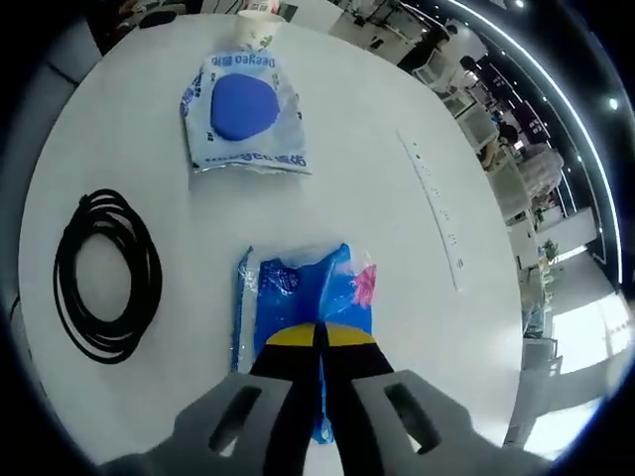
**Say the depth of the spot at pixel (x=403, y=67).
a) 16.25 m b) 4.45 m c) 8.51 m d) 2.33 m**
d

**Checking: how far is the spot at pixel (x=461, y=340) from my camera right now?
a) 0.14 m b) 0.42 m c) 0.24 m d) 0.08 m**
c

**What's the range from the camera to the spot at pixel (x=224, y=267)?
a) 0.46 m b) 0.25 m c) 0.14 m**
c

